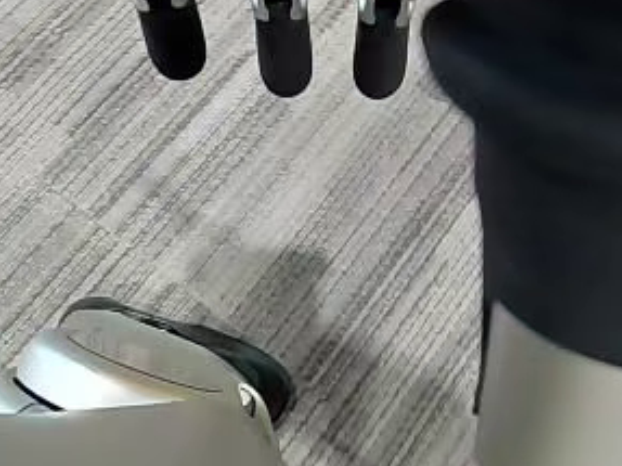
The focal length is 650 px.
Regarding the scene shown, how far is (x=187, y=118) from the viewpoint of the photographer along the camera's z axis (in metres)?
0.569

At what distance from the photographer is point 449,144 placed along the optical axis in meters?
0.580

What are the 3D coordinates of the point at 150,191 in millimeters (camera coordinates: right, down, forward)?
(-131, -34, 552)

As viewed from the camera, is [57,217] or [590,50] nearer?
[590,50]

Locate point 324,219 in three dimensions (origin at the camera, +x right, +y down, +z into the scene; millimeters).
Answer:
(11, -11, 554)

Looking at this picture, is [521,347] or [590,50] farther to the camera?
[521,347]

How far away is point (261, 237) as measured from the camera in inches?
21.53

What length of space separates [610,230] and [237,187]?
504 millimetres

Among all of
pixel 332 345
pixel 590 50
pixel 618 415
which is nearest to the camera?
pixel 590 50

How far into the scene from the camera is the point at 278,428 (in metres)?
0.511

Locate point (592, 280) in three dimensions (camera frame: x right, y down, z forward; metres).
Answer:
(0.029, 0.005, 0.066)

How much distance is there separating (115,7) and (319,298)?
0.309 meters

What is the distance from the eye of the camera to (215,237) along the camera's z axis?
1.787 feet

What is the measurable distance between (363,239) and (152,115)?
0.676 feet

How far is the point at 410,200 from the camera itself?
1.854 feet

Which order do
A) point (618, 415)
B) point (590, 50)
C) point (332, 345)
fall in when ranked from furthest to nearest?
point (332, 345) > point (618, 415) > point (590, 50)

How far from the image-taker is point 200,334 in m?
0.523

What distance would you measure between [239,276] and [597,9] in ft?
1.623

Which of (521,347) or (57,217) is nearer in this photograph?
(521,347)

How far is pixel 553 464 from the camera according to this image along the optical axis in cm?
8.2

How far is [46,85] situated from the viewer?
57.0cm

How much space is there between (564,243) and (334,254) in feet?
1.585

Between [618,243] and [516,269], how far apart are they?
0.012m
